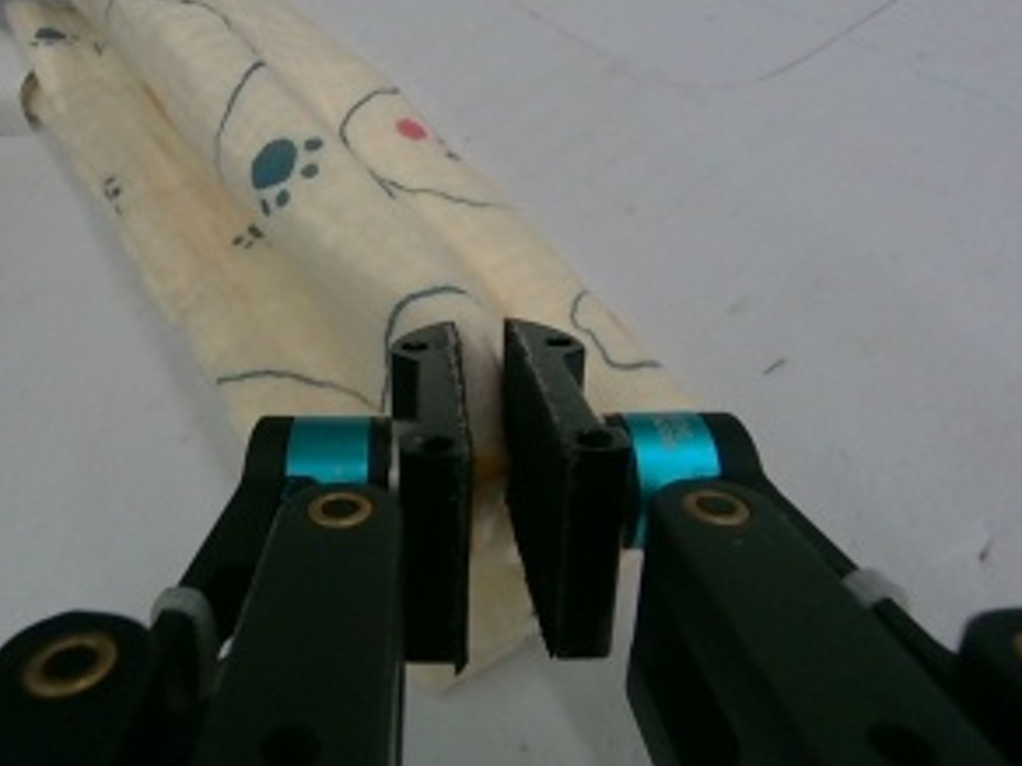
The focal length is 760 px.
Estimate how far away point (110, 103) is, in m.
0.243
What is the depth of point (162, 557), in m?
0.156
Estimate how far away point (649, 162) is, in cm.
17.4
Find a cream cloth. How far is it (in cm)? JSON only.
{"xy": [323, 239], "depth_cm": 15.6}
